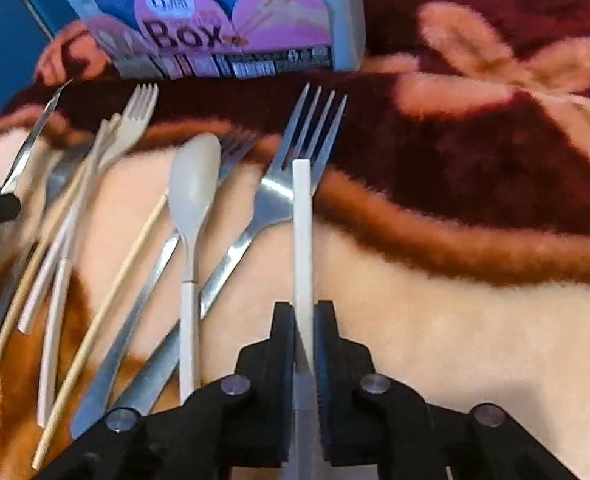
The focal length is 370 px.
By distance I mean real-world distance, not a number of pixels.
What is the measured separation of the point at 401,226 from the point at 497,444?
100 mm

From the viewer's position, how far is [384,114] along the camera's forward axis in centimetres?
17.1

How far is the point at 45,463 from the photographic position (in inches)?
5.12

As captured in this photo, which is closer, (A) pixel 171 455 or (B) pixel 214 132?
(A) pixel 171 455

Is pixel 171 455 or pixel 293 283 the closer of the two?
pixel 171 455

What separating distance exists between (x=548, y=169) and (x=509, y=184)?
0.023 meters

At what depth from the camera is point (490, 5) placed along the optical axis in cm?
19.6

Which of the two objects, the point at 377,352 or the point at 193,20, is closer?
the point at 377,352

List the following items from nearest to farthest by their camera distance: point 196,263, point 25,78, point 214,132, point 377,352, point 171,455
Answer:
point 171,455
point 377,352
point 196,263
point 214,132
point 25,78

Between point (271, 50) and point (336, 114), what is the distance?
0.183 feet

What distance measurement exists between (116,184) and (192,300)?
0.305ft

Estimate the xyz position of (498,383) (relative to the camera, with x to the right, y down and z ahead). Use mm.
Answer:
(72, 52, 111)

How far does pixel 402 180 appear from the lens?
0.503 feet

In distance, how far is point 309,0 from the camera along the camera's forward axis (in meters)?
0.155

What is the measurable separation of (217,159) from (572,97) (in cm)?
19.7

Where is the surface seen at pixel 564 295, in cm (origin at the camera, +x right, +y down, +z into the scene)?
(10.5, 2.3, 11.7)

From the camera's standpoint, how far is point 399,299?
13.4 centimetres

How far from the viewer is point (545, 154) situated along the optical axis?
142 millimetres

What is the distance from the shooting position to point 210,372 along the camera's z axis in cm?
13.7

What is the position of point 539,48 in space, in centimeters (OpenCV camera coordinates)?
(16.0, -12.2, 18.1)

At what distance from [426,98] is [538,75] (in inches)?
3.70

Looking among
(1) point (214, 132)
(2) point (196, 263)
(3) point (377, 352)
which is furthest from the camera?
(1) point (214, 132)

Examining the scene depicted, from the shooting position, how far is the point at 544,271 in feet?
0.402
